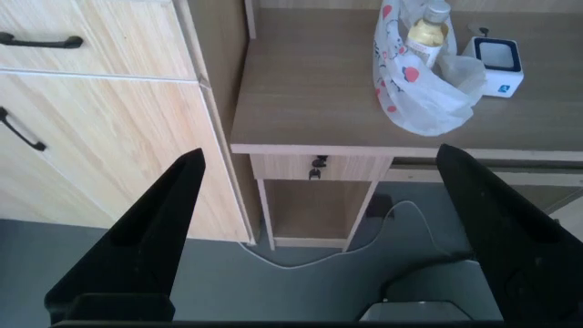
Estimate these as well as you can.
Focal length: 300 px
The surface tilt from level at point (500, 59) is 8 degrees.
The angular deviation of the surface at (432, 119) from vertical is 31 degrees.
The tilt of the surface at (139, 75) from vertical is 1 degree.
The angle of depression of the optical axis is 55 degrees.
